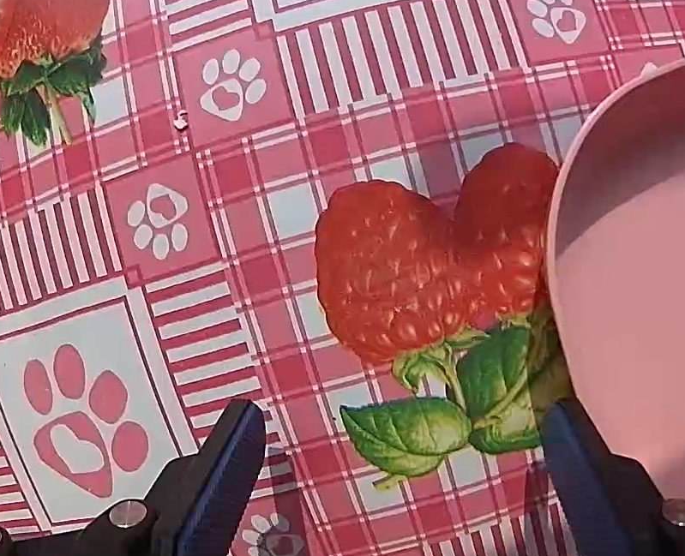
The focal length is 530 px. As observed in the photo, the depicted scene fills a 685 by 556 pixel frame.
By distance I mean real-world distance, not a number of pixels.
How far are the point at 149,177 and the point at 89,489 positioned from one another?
112 millimetres

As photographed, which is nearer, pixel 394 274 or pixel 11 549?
pixel 11 549

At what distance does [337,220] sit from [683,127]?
0.120 meters

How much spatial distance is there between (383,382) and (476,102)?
0.092 m

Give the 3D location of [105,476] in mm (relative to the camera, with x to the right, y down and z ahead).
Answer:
(-85, 69, 165)

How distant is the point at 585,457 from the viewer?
0.089 metres

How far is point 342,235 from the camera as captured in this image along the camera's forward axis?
0.519 feet

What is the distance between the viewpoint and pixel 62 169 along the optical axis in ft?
0.517

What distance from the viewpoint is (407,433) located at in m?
0.162

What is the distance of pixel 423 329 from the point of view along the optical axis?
16.0cm

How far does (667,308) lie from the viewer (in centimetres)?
15.4

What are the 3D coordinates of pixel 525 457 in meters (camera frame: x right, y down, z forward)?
(0.060, 0.060, 0.161)

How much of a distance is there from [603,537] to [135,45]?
18.6cm

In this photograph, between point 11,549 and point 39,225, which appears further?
point 39,225

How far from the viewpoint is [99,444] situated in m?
0.164

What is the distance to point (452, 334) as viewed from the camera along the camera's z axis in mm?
159

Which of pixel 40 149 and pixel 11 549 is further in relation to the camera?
pixel 40 149

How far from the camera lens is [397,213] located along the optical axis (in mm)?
158

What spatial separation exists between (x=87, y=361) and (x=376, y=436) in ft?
0.325

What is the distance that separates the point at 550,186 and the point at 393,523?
0.401 feet

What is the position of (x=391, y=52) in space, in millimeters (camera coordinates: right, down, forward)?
(14, -71, 155)
